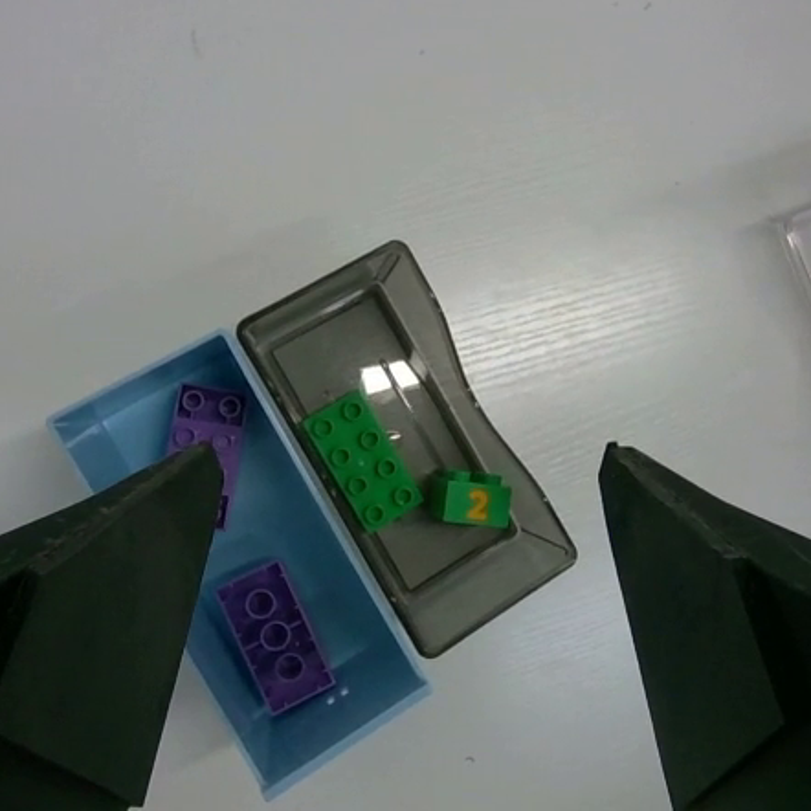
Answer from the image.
In the robot's view, is the small green brick @ x=345, y=433 narrower than 5 cm? Return JSON.
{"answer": true}
Answer up or down. In the frame, which way is the small green brick @ x=345, y=433 from the purple brick @ x=259, y=604? Return JSON.
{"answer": "up"}
Tell me which way the purple brick @ x=259, y=604 should move sideways to be centred in the frame. Return JSON.
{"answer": "right"}
The gripper's maximum opening is 1.8 cm. Is the purple brick @ x=259, y=604 narrow enough to go between the fingers? Return JSON.
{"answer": false}
